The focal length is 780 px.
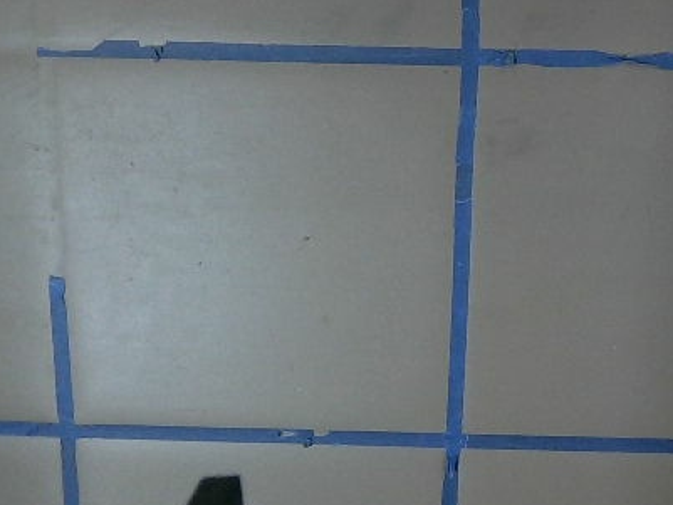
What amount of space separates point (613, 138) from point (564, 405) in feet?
0.554

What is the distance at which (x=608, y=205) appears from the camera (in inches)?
17.49

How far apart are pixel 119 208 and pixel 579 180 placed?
0.898 ft

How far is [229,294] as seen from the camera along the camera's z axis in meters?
0.485

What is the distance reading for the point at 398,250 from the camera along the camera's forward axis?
1.529ft

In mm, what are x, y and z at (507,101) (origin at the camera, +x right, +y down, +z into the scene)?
(98, -87, 436)

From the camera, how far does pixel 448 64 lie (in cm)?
43.5

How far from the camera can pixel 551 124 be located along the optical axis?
43.6 cm

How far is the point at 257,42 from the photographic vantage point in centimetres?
44.4

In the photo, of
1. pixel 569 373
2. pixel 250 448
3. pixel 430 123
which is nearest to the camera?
pixel 430 123

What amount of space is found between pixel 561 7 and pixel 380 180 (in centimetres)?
14.3

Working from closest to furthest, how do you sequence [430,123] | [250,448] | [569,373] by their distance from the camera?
1. [430,123]
2. [569,373]
3. [250,448]

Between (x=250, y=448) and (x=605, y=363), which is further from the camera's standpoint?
(x=250, y=448)

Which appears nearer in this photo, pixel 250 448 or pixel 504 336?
pixel 504 336

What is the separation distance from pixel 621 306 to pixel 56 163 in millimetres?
348

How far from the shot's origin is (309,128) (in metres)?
0.453

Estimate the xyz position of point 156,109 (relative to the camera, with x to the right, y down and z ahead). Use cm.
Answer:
(-10.4, -8.3, 46.1)

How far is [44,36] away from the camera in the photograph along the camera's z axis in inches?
18.02

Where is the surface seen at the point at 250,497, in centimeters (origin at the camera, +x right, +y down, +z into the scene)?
(-5.4, 15.7, 51.9)

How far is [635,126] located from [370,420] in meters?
0.242

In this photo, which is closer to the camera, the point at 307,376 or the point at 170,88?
the point at 170,88

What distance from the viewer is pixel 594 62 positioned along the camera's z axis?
16.71 inches

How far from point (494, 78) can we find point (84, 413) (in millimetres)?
329
